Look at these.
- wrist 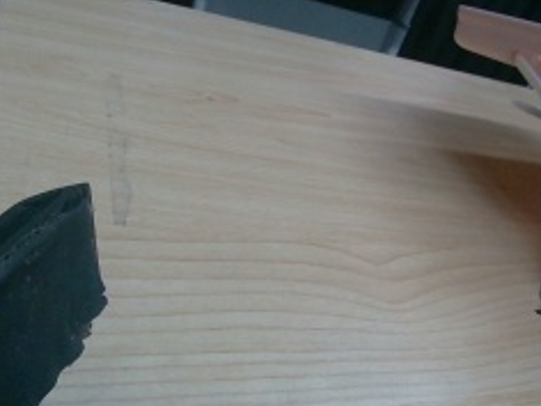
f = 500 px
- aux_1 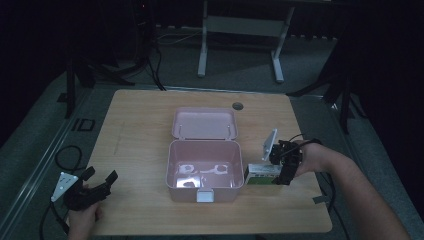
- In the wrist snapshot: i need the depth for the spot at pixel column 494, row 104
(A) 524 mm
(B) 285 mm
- A
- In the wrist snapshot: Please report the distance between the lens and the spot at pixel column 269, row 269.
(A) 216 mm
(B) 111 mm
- A
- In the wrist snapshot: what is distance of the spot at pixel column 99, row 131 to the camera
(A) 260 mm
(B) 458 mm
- A
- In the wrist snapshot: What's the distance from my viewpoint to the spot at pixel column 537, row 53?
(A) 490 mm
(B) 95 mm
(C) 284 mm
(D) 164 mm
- C
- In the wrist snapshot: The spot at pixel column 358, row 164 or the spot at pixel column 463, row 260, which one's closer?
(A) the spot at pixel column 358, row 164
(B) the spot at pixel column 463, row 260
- B
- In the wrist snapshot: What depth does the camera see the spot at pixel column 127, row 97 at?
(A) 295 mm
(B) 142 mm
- A
